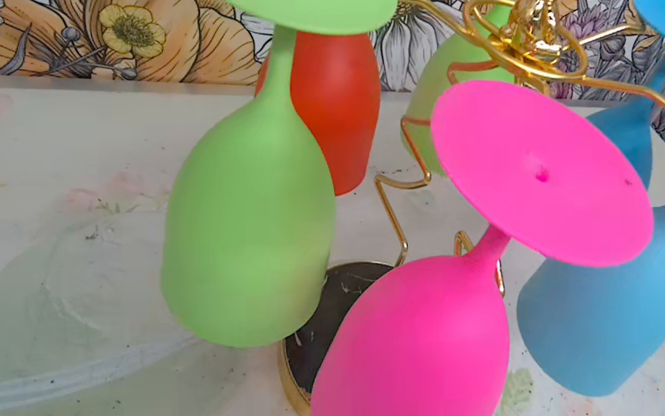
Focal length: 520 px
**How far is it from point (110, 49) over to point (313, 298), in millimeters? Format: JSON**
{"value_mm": 446}

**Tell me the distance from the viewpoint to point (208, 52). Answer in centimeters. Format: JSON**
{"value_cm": 64.5}

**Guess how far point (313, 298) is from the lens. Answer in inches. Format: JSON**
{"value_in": 11.4}

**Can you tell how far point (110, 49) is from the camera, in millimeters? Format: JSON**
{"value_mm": 621}

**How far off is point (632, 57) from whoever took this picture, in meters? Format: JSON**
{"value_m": 0.815}

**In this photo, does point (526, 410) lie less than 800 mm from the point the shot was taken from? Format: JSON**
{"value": true}

